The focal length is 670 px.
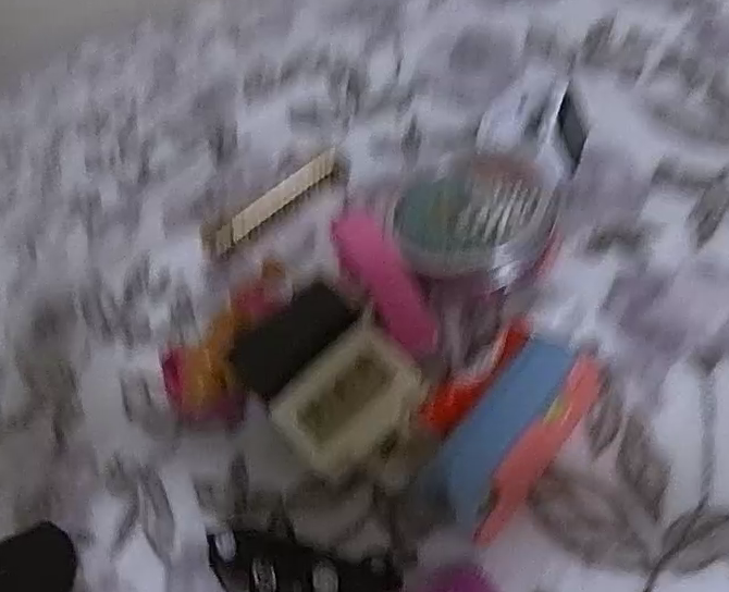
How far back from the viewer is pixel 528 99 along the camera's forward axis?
0.340 meters

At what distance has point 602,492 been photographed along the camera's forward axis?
0.677ft

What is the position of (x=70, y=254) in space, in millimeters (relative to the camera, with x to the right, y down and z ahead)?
(-212, -38, 446)

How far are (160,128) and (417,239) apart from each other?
312 mm

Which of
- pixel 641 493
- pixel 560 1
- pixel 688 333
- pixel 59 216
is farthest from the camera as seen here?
pixel 59 216

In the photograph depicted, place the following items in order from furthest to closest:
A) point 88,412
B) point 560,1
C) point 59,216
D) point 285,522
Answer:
1. point 59,216
2. point 560,1
3. point 88,412
4. point 285,522

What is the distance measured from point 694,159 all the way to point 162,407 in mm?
275

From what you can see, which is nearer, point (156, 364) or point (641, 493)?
point (641, 493)

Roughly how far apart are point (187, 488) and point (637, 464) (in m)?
0.190

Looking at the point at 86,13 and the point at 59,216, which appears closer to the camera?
the point at 59,216

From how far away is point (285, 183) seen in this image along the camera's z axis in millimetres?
343

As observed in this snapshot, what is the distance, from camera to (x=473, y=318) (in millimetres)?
270

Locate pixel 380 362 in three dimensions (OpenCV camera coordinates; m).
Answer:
(0.006, 0.024, 0.245)

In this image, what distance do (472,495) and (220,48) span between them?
0.470 metres

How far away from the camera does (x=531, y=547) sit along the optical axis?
0.206 m

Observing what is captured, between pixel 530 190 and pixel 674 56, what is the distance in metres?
0.146

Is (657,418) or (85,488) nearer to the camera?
(657,418)

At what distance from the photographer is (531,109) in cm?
33.3

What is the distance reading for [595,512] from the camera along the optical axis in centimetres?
20.3

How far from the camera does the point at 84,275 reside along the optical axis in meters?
0.419

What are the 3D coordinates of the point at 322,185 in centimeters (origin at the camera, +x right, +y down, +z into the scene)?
(-2.4, -5.7, 34.9)

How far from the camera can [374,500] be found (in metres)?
0.241

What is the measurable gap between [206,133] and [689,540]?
39.6 centimetres
